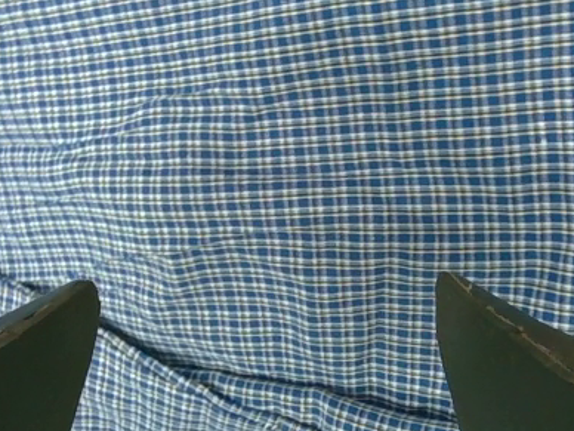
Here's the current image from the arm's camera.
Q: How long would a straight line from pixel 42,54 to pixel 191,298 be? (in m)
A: 0.129 m
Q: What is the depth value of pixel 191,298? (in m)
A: 0.263 m
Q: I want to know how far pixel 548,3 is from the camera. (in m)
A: 0.188 m
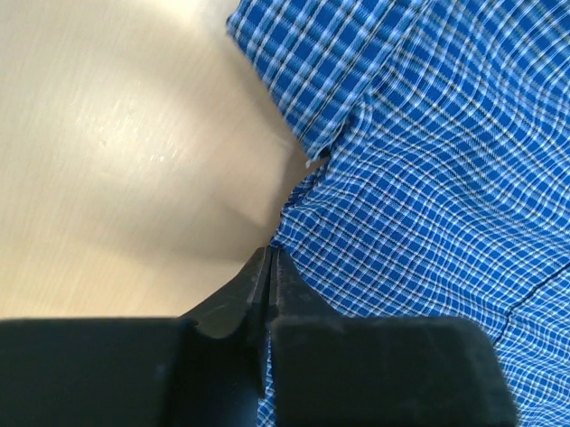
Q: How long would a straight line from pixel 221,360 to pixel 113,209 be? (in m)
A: 0.101 m
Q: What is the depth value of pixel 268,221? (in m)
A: 0.142 m
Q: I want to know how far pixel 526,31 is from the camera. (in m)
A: 0.122 m
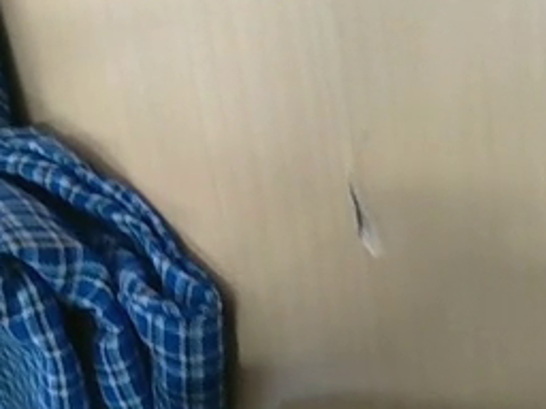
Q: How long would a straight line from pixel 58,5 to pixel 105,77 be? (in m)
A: 0.022 m
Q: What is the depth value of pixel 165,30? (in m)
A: 0.140 m
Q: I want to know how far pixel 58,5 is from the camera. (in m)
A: 0.174 m
